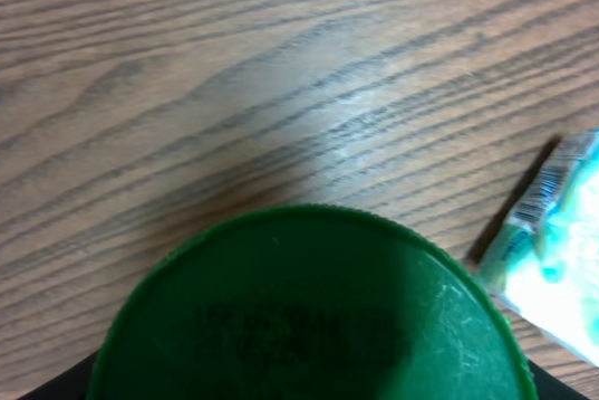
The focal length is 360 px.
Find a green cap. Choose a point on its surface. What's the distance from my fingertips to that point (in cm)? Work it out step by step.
Where the fingertips would meet: at (305, 328), depth ≈ 9.5 cm
Green cap: at (308, 311), depth ≈ 5.7 cm
Forward = object depth - fingertip depth = 5.7 - 9.5 = -3.8 cm
Right of the fingertips ≈ 0.1 cm
Down from the fingertips ≈ -1.6 cm
Straight-line distance = √(forward² + right² + down²) = √((-3.8)² + 0.1² + (-1.6)²) = 4.1 cm
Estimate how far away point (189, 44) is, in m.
0.144
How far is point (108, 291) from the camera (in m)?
0.150
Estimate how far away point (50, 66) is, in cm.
14.2
